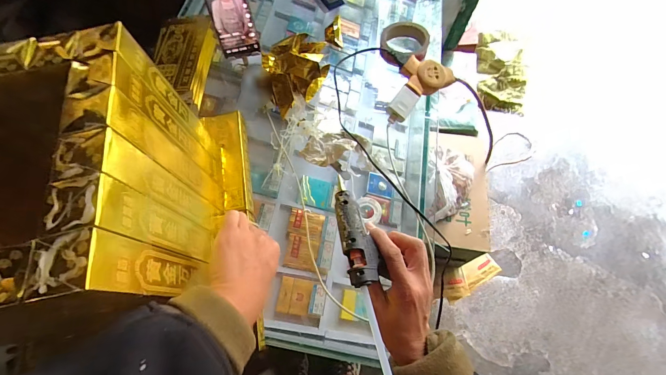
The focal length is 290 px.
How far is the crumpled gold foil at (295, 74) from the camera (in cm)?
57.8
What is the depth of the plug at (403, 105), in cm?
53.3
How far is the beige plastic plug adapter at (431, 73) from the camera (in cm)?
54.7
